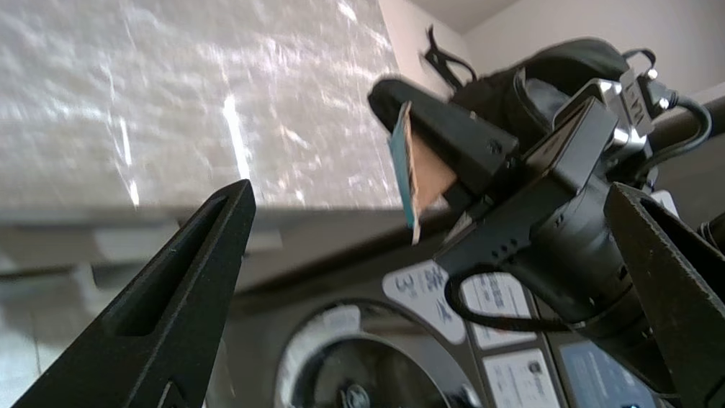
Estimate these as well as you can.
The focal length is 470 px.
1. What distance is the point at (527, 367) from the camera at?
~0.749 m
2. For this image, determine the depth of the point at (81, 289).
~1.234 m
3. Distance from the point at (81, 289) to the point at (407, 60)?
~0.999 m
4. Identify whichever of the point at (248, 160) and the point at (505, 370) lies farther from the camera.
The point at (505, 370)
